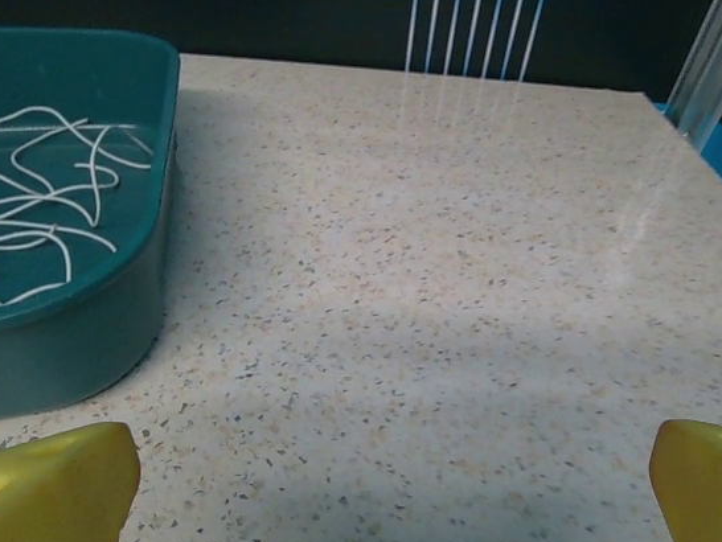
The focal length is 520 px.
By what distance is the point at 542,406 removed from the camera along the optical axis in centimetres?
21.4

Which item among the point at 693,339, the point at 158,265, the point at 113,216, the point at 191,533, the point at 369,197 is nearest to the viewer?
the point at 191,533

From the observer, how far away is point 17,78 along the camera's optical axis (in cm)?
31.3

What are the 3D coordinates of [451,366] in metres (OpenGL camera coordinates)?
(0.040, -0.042, -0.226)

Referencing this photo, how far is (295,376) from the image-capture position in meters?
0.218

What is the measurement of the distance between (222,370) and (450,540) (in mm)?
110

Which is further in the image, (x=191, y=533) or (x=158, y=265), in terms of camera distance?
(x=158, y=265)

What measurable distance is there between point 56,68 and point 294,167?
0.499 feet

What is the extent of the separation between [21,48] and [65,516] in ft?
1.057

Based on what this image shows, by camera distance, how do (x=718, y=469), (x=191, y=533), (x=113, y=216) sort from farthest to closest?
(x=113, y=216)
(x=191, y=533)
(x=718, y=469)

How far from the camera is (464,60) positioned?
1.557ft

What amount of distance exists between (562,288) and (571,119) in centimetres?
22.1

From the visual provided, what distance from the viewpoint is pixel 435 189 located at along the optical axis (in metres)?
0.331

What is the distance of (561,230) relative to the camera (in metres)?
0.306

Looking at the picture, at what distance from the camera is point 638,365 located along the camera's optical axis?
0.233m

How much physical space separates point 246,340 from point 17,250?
5.02 inches

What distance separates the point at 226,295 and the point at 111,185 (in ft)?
0.366

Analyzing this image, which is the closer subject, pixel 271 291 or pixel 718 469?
pixel 718 469

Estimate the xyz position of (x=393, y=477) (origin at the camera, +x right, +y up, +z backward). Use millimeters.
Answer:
(12, -75, -188)

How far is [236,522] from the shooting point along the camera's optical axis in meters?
0.174

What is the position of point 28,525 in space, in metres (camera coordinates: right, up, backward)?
(-0.044, -0.034, -0.071)

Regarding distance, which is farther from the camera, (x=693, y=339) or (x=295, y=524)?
(x=693, y=339)

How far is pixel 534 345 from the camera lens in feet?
0.781
